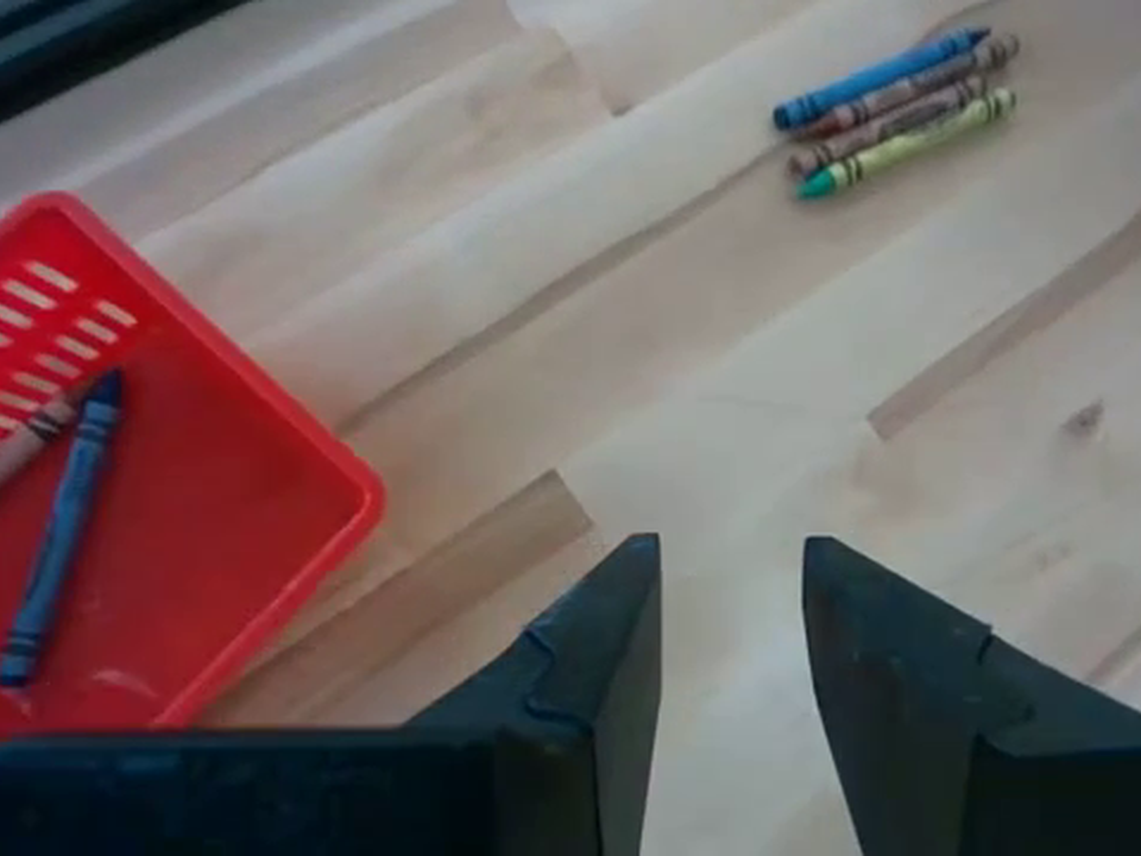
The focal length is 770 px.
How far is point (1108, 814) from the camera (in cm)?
4.5
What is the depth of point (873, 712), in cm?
8.0
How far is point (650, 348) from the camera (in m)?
0.255
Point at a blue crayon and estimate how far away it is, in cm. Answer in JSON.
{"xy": [62, 536], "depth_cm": 21.7}
